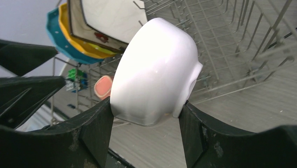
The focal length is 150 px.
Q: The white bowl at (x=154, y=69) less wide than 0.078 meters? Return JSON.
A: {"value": true}
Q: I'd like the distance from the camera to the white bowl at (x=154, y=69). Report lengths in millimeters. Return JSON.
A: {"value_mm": 109}
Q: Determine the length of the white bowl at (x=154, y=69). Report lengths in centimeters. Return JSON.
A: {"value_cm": 8.8}
